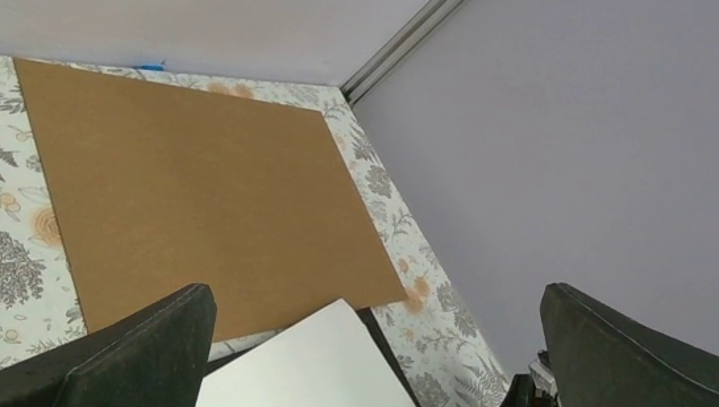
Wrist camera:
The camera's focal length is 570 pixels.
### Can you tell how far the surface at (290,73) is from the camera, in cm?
83.6 cm

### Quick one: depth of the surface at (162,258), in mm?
524 mm

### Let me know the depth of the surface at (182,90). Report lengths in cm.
66.6 cm

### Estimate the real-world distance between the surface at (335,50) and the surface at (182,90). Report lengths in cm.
26.2 cm

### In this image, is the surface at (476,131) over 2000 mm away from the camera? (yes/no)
no

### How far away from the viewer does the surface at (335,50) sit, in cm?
84.3 cm

